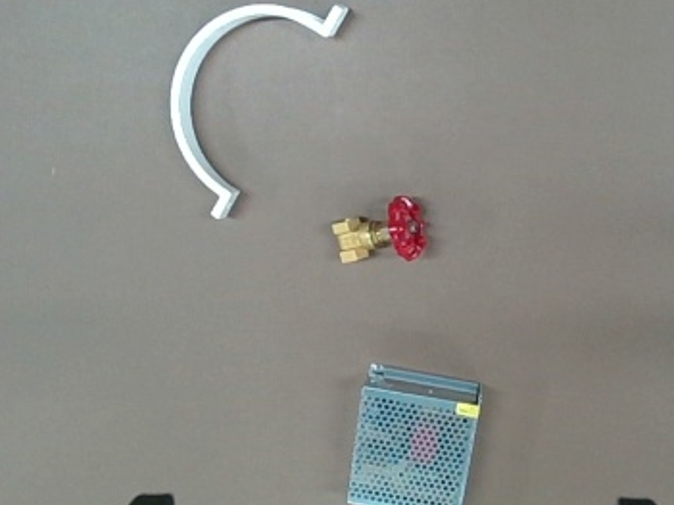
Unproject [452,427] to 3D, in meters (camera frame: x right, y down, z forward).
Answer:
(0.096, 0.145, 0.610)

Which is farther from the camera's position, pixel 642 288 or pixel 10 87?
pixel 10 87

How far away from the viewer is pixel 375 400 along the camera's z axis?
2.027ft

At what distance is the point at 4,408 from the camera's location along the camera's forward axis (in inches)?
28.88

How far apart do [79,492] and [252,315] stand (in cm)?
24.9

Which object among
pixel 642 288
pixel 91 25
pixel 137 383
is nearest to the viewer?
pixel 642 288

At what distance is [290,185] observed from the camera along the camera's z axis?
63.7cm

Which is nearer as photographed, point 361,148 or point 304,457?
point 361,148

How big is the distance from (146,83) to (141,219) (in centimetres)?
11.6

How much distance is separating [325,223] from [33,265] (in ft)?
0.875

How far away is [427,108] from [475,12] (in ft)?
0.276

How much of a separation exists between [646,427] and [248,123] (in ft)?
1.401

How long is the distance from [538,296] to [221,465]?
1.080 ft

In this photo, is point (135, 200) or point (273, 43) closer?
point (273, 43)

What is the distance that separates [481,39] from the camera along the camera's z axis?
1.912ft

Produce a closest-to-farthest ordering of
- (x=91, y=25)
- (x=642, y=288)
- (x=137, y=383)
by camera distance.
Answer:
(x=642, y=288) → (x=91, y=25) → (x=137, y=383)

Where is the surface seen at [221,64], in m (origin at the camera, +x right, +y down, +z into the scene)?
(-0.092, -0.154, 0.630)

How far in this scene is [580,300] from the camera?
606mm

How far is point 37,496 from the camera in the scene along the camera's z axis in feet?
2.447

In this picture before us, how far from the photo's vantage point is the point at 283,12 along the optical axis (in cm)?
59.4

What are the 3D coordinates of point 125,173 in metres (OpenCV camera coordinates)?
(-0.177, -0.067, 0.665)

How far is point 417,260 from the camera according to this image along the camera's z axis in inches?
24.71

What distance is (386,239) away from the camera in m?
0.611
